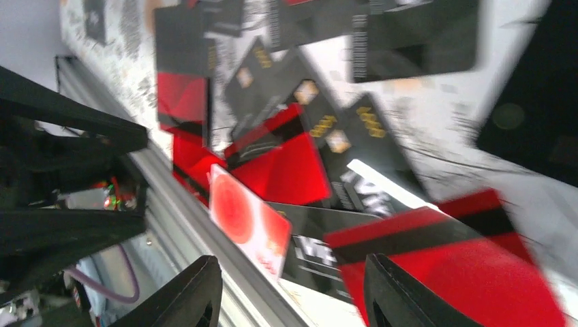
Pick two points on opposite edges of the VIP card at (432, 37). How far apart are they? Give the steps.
True span ≈ 5.0 cm
Opposite edges: (351, 47), (477, 32)
Apparent span = sqrt((477 - 351)^2 + (47 - 32)^2) = 127 px
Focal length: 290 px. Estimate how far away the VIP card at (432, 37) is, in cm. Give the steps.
Distance from the camera = focal length * true span / apparent span = 290 * 5.0 / 127 = 11.4 cm
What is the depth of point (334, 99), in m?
0.14
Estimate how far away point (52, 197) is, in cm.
32.4
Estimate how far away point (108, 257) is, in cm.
48.7
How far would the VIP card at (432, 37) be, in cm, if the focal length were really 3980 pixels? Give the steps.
Distance from the camera = focal length * true span / apparent span = 3980 * 5.0 / 127 = 156.7 cm
